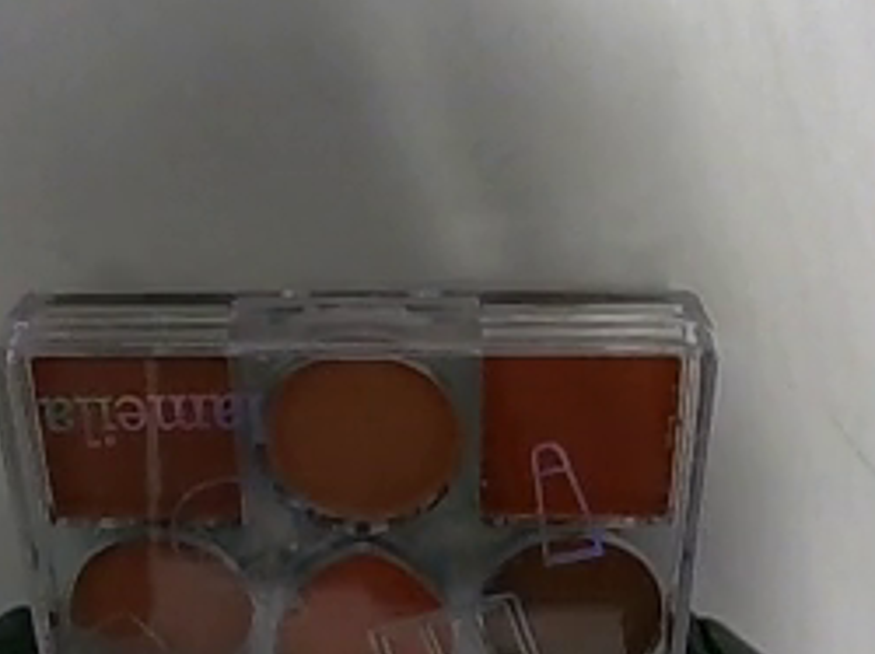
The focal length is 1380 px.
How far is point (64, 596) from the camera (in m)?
0.135
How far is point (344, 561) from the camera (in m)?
0.133
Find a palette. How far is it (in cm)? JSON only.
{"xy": [365, 540], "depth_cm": 13.2}
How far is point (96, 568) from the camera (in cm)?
13.4
